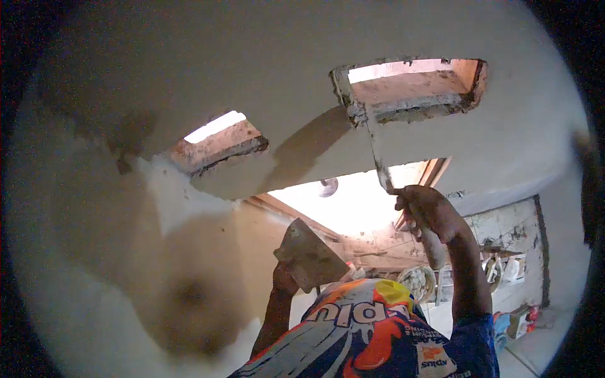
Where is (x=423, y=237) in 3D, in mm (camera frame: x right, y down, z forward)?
(201, 62, 267)

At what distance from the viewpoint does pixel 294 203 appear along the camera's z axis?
2.437 meters

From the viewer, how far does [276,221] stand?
1013 millimetres

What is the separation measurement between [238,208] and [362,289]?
0.579 m

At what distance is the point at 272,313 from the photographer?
44.6 centimetres

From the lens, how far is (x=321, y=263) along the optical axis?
484mm

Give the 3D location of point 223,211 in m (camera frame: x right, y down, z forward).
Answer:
(-0.289, 0.043, 0.687)

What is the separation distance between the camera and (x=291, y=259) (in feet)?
1.641

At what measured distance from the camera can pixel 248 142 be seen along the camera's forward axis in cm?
46.3

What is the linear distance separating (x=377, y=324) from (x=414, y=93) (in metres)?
0.465

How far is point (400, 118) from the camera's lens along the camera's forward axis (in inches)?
14.20

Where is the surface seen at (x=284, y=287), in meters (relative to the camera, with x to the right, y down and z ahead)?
(-0.044, 0.234, 0.479)

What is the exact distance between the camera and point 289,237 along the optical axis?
0.554m

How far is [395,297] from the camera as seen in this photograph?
35.4 centimetres
